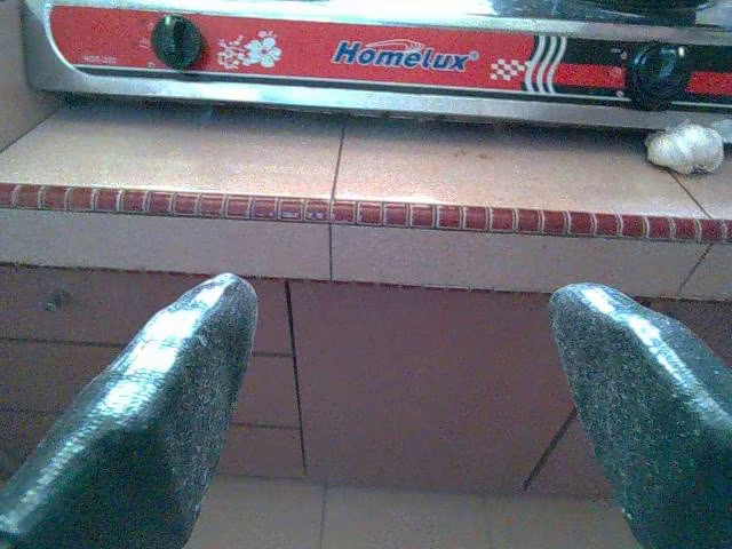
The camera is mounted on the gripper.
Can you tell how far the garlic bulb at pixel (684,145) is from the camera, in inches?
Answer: 14.6
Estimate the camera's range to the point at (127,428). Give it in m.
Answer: 0.055
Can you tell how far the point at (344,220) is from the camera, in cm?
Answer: 33.3
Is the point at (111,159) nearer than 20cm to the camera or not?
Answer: No
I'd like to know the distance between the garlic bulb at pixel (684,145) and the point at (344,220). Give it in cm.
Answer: 28.4
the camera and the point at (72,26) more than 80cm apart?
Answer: No
